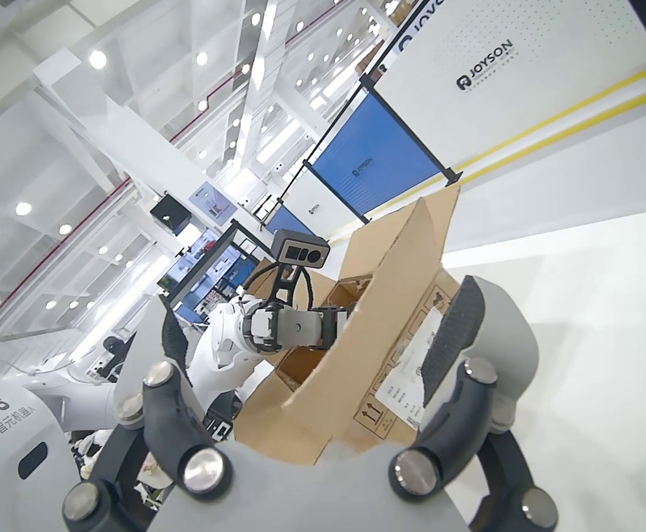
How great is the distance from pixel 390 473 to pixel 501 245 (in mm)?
575

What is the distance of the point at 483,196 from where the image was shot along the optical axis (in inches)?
80.45

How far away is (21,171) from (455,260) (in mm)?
5368

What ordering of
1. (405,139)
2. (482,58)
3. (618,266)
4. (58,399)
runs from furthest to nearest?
(405,139), (482,58), (58,399), (618,266)

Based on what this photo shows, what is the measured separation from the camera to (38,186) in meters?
3.886

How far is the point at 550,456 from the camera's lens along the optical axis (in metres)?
0.268

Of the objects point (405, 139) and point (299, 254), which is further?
point (405, 139)

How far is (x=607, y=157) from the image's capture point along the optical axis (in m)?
1.303

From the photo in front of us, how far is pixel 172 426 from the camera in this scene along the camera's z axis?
6.5 centimetres

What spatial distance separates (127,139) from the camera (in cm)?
353.7

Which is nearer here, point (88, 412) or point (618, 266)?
point (618, 266)

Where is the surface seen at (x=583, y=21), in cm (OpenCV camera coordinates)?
(137.0, -128.8, 130.9)

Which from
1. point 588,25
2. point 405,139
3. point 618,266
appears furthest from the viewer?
point 405,139

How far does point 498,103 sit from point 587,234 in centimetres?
205.3

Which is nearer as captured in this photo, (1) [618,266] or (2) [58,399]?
(1) [618,266]

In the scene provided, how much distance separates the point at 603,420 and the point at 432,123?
8.192ft

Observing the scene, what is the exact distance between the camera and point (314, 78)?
606.5 centimetres

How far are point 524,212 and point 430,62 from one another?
48.89 inches

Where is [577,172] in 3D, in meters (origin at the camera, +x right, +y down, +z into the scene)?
(1.336, -0.482, 1.407)

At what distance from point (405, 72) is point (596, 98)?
1222mm

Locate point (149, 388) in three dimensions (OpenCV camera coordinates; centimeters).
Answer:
(-4.6, 3.3, 7.5)

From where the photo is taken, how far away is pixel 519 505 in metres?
0.061

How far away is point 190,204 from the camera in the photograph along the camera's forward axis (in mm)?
3638
